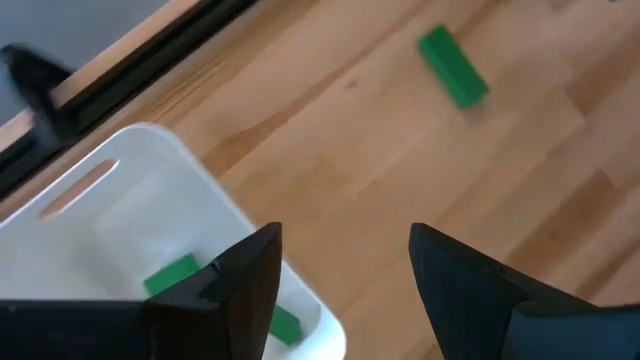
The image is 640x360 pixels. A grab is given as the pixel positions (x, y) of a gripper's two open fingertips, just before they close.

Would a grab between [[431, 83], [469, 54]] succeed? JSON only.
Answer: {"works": true}

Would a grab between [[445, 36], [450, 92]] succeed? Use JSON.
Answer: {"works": false, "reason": "too_narrow"}

